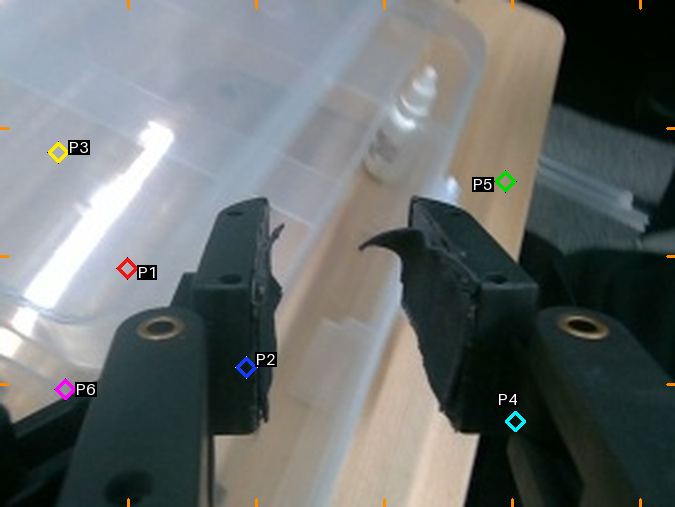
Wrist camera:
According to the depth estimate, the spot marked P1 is 30.5 cm from the camera.
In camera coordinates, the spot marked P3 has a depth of 33.8 cm.
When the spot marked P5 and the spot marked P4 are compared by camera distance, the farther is the spot marked P5.
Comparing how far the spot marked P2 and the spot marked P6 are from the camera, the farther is the spot marked P6.
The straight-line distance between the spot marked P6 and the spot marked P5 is 33.2 cm.
